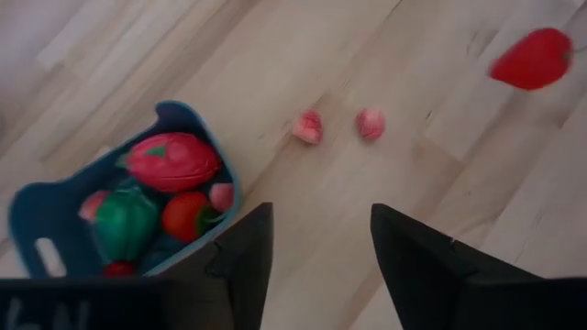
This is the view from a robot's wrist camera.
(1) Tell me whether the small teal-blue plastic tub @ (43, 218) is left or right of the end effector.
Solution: left
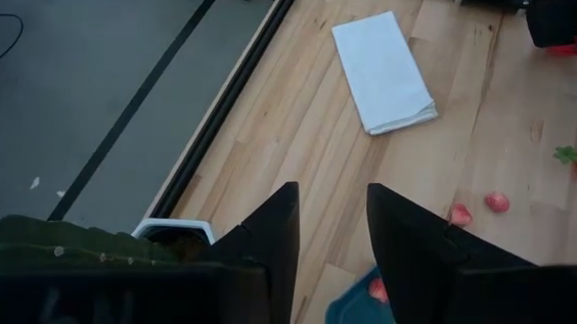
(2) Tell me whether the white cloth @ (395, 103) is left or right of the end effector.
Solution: right
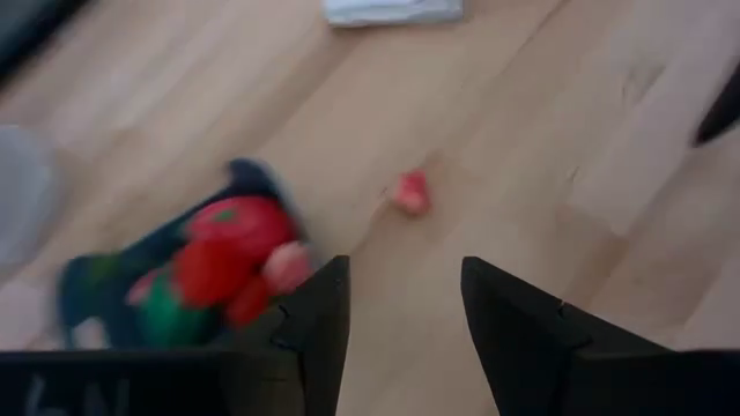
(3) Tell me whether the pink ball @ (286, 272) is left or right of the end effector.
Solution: left
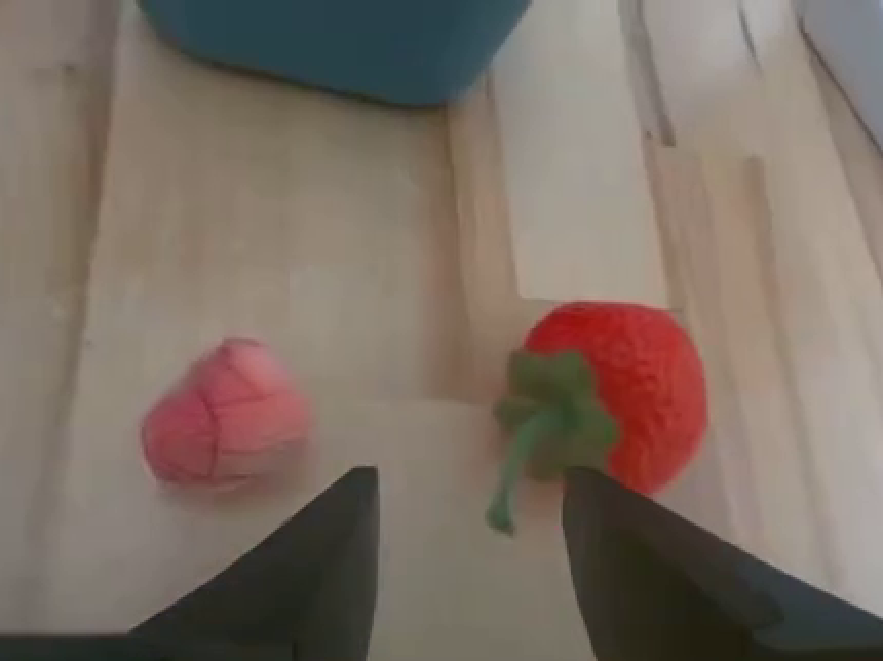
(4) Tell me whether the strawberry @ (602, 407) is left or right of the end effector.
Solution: right
